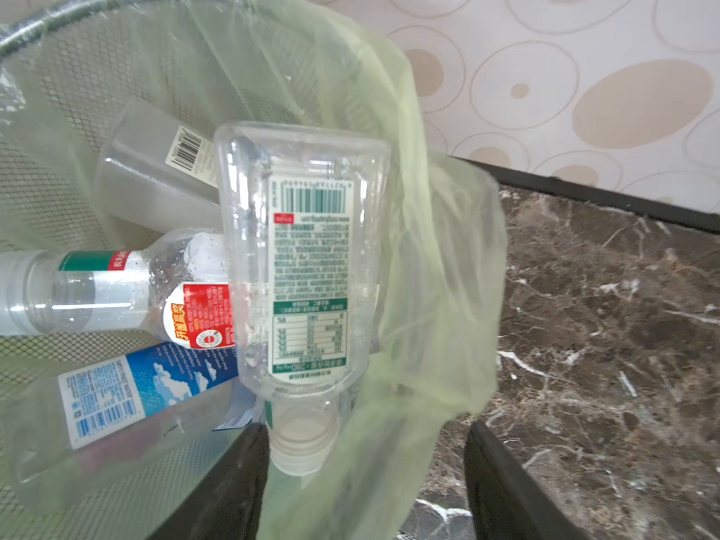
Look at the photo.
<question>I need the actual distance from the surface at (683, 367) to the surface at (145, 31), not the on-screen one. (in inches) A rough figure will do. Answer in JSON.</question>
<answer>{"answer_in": 21}</answer>
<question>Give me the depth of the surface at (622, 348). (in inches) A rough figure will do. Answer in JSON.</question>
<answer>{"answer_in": 13}</answer>
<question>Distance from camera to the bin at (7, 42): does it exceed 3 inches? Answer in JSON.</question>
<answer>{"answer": true}</answer>
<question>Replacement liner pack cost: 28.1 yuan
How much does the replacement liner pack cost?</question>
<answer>28.1 yuan</answer>
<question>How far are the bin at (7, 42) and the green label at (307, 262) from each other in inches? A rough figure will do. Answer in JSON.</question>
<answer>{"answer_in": 8}</answer>
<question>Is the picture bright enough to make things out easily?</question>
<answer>Yes, the scene is well lit and things are easy to make out.</answer>
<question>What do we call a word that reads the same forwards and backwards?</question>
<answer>A word that reads the same both ways is called a palindrome.</answer>
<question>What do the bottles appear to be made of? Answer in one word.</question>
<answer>Plastic</answer>
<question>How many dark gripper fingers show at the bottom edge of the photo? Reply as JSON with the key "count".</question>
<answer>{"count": 2}</answer>
